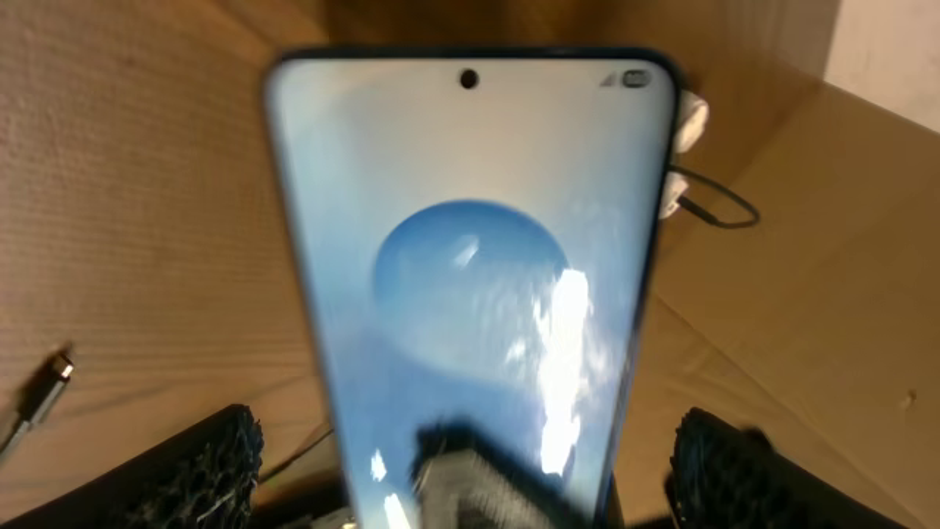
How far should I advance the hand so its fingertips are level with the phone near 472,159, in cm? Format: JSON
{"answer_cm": 1.7}
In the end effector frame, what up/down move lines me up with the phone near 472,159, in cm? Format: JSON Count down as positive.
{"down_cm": -5.1}
